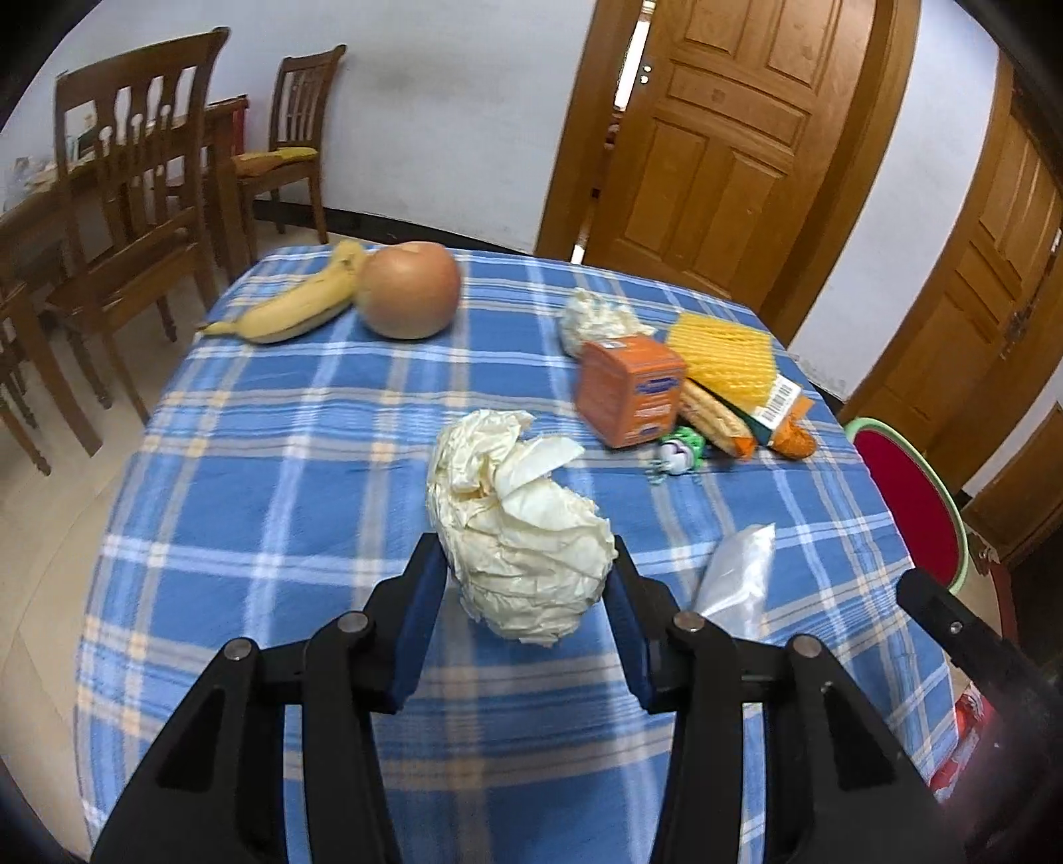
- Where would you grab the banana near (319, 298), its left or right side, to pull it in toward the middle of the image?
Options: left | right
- right
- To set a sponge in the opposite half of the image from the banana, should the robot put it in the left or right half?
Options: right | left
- right
